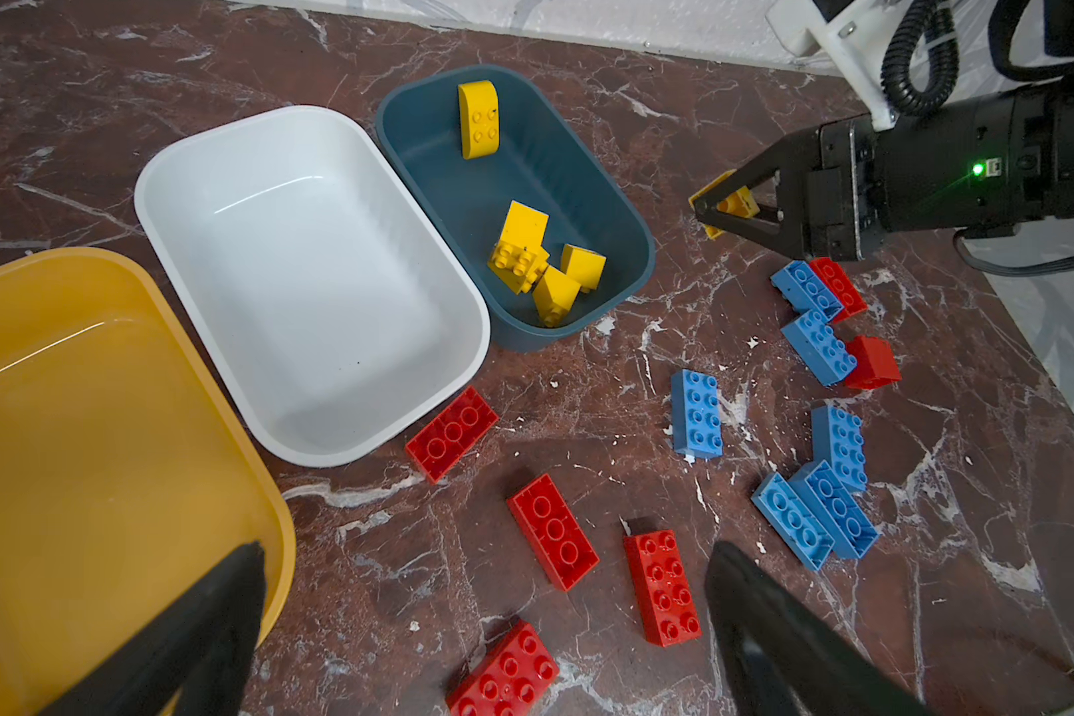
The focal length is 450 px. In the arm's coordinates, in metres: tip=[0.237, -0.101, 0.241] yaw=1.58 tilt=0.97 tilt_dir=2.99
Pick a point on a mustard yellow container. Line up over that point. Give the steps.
Mustard yellow container: pixel (59, 478)
Where the gripper would land: (401, 570)
Error right in the image ≈ -0.210 m
Error up in the image ≈ 0.047 m
Image right, in the arm's axes = (cos(yaw), sin(yaw)) = (cos(1.58), sin(1.58)) = (-0.009, 1.000)
Image up, in the arm's axes = (-sin(yaw), cos(yaw)) = (-1.000, -0.009)
Move = error right · image right + error up · image up = -0.210 · (-0.009, 1.000) + 0.047 · (-1.000, -0.009) = (-0.045, -0.210) m
New position = tip + move = (0.237, -0.101) + (-0.045, -0.210) = (0.192, -0.311) m
Distance to move = √((-0.045)² + (-0.210)²) = 0.215 m
Already lined up (within 0.02 m)? 0.215 ≥ 0.02, so no
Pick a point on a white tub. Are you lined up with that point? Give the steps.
White tub: pixel (329, 296)
Where the gripper would land: (401, 570)
Error right in the image ≈ -0.071 m
Error up in the image ≈ 0.182 m
Image right, in the arm's axes = (cos(yaw), sin(yaw)) = (cos(1.58), sin(1.58)) = (-0.009, 1.000)
Image up, in the arm's axes = (-sin(yaw), cos(yaw)) = (-1.000, -0.009)
Move = error right · image right + error up · image up = -0.071 · (-0.009, 1.000) + 0.182 · (-1.000, -0.009) = (-0.181, -0.073) m
New position = tip + move = (0.237, -0.101) + (-0.181, -0.073) = (0.056, -0.174) m
Distance to move = √((-0.181)² + (-0.073)²) = 0.195 m
Lined up (within 0.02 m)? 0.195 ≥ 0.02, so no
